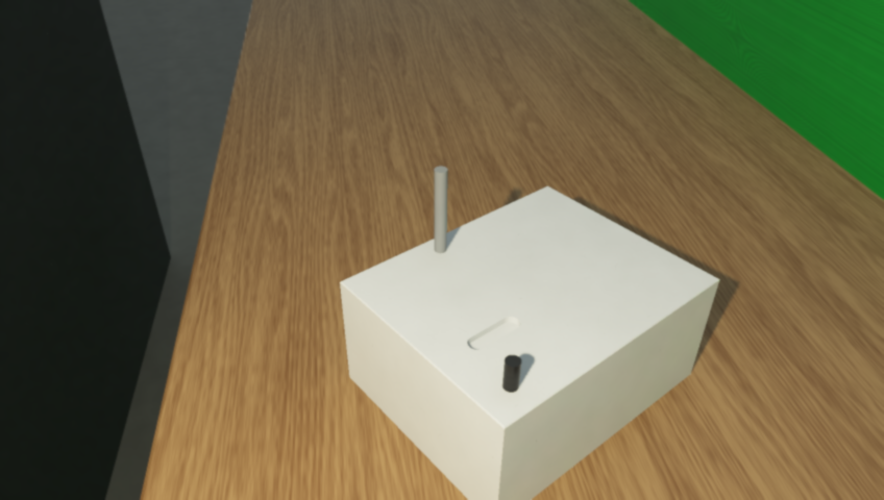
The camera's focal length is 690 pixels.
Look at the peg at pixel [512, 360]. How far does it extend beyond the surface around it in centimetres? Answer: 1.4 cm
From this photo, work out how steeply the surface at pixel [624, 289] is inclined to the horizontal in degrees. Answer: 0 deg
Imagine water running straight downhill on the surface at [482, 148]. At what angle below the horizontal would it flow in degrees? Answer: 0 deg
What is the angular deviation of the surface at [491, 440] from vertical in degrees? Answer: 0 deg
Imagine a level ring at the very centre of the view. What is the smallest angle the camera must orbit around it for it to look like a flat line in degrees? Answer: 36 deg
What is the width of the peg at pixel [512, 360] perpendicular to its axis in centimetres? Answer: 0.7 cm
